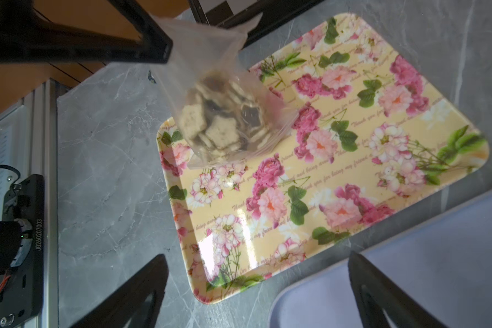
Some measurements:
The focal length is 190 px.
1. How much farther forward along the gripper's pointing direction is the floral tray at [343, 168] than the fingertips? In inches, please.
Roughly 4.1 in
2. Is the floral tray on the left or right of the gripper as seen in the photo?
Right
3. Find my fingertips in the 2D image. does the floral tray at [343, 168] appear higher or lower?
Higher
